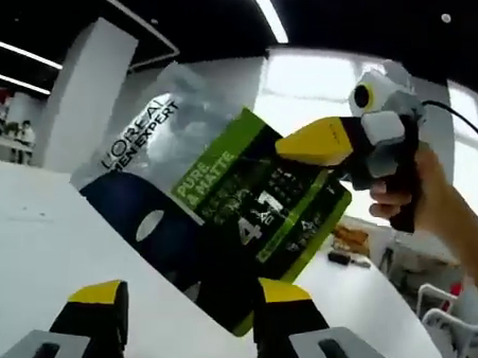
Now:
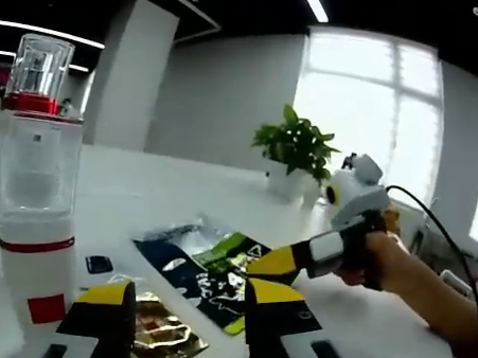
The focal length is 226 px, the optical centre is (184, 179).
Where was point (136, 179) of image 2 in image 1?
[38, 201]
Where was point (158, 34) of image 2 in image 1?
[116, 55]
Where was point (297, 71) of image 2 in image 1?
[254, 94]
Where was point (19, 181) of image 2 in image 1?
moved
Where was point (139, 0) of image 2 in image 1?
[99, 20]
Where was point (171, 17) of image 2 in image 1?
[130, 39]
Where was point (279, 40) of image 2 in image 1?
[237, 63]
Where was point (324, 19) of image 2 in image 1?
[284, 40]
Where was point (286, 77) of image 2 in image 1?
[243, 100]
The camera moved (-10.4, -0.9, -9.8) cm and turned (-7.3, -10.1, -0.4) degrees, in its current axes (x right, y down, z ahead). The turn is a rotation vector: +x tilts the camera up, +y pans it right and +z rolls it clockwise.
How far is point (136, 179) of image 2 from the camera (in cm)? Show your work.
In image 1: (38, 201)
Lens distortion: too large to triangulate
Estimated depth ≈ 51.6 cm
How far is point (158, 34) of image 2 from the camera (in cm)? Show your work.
In image 1: (116, 55)
Lens distortion: too large to triangulate
Estimated depth ≈ 249.2 cm
